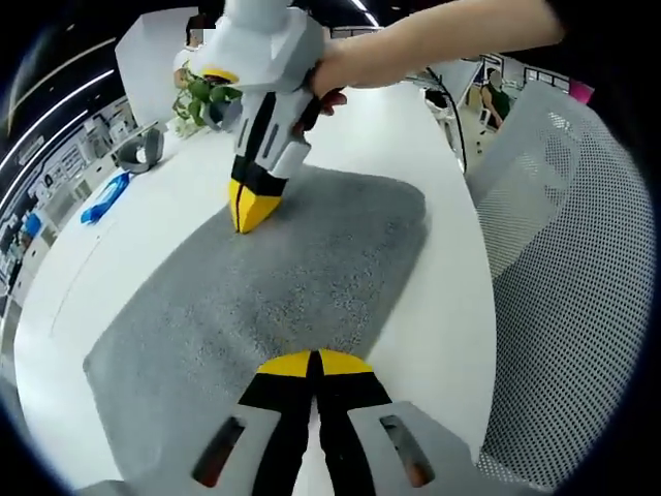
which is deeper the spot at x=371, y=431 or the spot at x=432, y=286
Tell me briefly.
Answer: The farther one is the spot at x=432, y=286.
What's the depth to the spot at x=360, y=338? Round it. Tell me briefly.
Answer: 12 cm from the camera.
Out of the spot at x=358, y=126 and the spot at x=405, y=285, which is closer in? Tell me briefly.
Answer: The spot at x=405, y=285 is the nearer one.
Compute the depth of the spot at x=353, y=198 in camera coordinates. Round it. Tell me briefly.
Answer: It's 20 cm away.
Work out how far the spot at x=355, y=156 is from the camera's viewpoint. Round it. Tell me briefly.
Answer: 29 cm, roughly.
